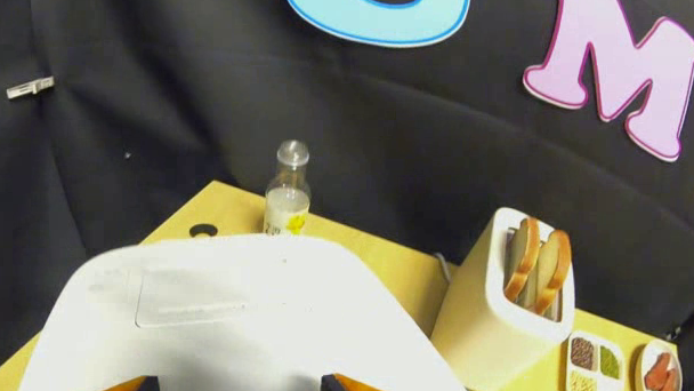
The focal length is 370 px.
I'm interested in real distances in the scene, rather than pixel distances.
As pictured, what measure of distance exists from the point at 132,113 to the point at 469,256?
2.122ft

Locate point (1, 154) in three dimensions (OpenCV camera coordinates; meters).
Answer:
(-0.649, -0.116, 0.469)

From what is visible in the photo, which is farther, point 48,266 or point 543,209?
point 48,266

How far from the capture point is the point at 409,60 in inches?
19.65

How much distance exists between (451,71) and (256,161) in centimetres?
36.2

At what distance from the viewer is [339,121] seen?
0.562 metres

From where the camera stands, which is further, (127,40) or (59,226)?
(59,226)

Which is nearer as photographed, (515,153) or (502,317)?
(502,317)

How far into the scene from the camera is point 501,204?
0.580 metres

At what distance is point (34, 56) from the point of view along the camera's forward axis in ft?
1.567

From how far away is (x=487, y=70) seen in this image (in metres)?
0.485

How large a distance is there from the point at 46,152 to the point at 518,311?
0.875 meters

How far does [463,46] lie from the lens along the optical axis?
1.559 ft

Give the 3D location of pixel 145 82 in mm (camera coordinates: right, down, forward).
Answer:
(-349, -246, 566)

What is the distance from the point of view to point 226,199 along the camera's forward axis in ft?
2.029

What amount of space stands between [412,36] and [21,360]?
0.713m

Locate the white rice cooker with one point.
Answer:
(242, 312)

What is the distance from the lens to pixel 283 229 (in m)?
0.486
